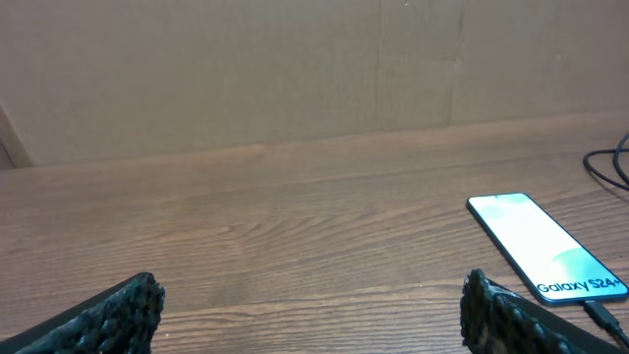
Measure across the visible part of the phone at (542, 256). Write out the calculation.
Physical size ≈ 15.5 cm
Edge pixels: (477, 196), (589, 299)
Size in the image = sqrt((589 - 477)^2 + (299 - 196)^2) = 152 px
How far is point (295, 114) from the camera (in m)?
0.606
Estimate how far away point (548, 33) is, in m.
0.571
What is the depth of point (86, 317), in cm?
6.8
